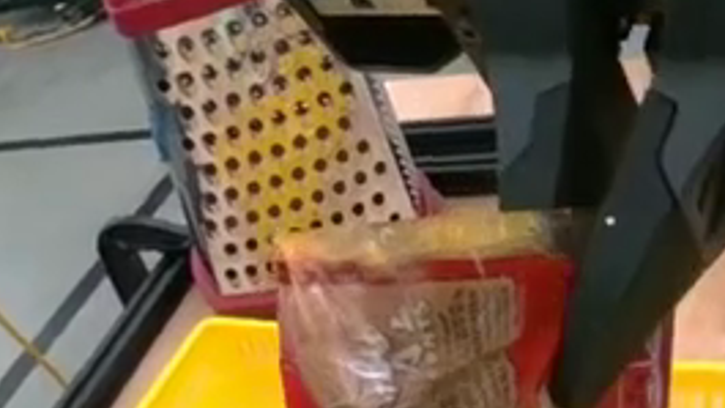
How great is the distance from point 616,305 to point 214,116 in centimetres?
34.3

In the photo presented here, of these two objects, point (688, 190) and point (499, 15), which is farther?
point (499, 15)

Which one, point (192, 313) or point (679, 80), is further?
point (192, 313)

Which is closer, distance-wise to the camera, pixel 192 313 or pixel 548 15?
pixel 548 15

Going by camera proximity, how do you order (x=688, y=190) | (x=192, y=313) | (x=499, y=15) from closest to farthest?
(x=688, y=190), (x=499, y=15), (x=192, y=313)

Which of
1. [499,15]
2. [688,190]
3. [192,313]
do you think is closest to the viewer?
[688,190]

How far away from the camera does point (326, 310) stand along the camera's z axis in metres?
0.108

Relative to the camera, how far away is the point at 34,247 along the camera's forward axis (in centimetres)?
245.6

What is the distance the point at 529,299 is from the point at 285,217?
365mm

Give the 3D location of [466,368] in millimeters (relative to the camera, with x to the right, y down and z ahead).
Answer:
(14, 23, 121)

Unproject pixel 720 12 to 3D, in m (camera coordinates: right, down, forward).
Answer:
(0.054, -0.029, 0.146)

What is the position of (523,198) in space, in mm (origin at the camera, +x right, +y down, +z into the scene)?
(27, 0, 155)

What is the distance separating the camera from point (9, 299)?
225.2cm

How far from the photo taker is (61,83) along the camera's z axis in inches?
139.22

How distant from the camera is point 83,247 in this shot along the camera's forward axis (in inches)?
93.95

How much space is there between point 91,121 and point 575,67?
315.2 cm

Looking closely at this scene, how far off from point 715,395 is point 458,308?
267mm

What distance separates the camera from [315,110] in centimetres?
46.7

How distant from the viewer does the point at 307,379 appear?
0.107m

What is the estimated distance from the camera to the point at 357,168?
489mm

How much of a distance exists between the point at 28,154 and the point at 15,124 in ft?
1.107

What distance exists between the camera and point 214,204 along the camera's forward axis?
0.483m
